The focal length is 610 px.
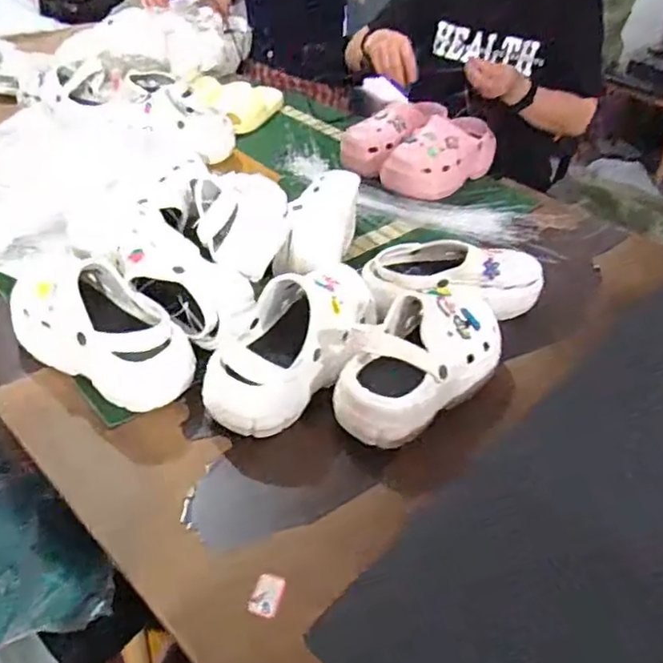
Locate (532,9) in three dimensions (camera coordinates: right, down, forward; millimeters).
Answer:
(391, -630, 1218)

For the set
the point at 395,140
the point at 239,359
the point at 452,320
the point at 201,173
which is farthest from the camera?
the point at 395,140

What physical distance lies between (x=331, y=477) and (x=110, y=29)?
3.256 feet

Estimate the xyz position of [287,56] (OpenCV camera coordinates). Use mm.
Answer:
(-125, -769, 1708)

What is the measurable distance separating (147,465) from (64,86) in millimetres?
878

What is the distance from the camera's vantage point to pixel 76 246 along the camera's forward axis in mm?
792

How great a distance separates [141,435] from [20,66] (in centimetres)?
114.3

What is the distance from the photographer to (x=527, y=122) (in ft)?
4.021

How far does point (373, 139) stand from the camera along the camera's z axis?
110.7cm

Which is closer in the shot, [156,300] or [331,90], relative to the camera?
[156,300]

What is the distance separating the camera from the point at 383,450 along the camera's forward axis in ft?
2.123

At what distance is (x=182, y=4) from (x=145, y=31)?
2.065 feet

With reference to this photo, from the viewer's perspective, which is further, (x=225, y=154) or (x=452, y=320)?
(x=225, y=154)

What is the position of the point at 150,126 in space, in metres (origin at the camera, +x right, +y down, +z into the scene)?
(-0.318, -0.361, 1.060)

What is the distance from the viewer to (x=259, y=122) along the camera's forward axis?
1.270 meters

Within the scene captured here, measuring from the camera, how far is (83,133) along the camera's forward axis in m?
1.055

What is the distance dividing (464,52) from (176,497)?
44.11 inches

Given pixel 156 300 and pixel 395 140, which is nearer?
pixel 156 300

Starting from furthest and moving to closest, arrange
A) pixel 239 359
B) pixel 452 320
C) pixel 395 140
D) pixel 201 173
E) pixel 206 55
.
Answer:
pixel 206 55 → pixel 395 140 → pixel 201 173 → pixel 452 320 → pixel 239 359

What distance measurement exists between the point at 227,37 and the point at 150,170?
86.1 centimetres

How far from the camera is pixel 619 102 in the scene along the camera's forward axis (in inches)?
101.23

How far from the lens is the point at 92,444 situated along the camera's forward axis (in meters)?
0.619

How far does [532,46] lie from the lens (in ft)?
4.033
